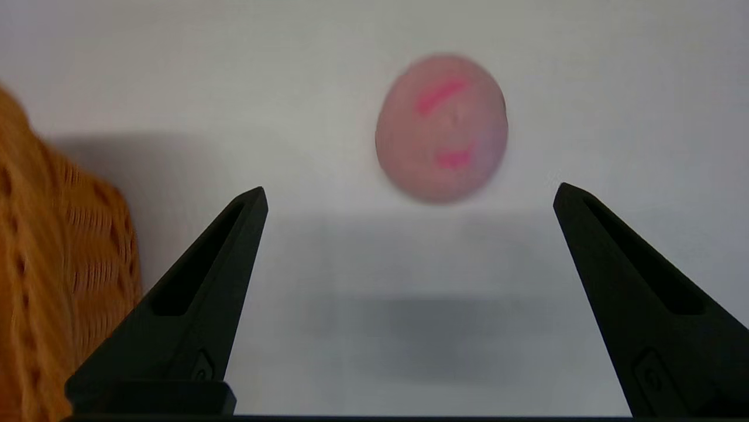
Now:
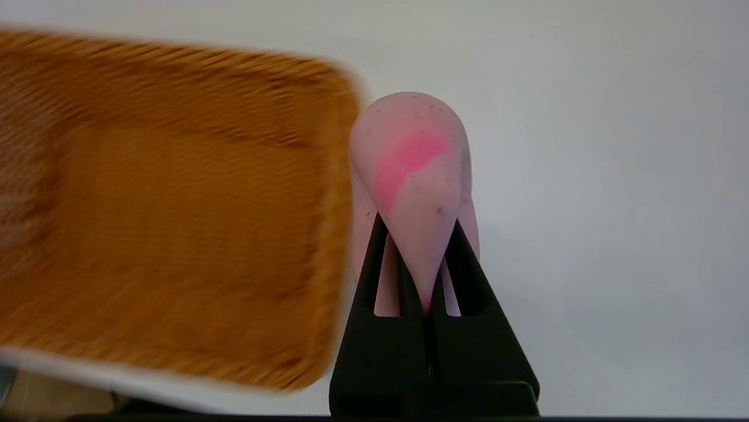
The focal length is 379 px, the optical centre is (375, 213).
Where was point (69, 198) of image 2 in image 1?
out of view
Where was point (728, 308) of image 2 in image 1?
[703, 261]
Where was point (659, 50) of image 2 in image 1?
out of view
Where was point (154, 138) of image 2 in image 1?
out of view
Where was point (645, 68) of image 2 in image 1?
out of view
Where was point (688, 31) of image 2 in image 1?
out of view
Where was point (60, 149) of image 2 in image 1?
out of view
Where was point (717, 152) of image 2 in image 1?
[649, 47]
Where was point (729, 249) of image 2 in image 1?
[691, 180]
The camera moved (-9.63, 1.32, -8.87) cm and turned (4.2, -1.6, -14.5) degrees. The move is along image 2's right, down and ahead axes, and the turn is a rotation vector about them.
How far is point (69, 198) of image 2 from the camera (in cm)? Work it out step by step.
In image 1: out of view, so can't triangulate
Depth ≈ 31.7 cm
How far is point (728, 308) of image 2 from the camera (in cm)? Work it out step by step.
In image 1: (703, 261)
Lens distortion: small
Without the rotation = (703, 261) rotated by (-4.2, 1.6, 14.5) degrees = (702, 377)
Parallax in y = 377 − 308 = 69 px
Pixels from centre = 377 − 213 = 164 px
Depth = (focal length × move down − pixels from centre × move ahead) / parallax = (379 × 1.32 − 164 × (-8.87)) / 69 = (500.28 − (-1454.68)) / 69 = 1954.96 / 69 = 28.3 cm
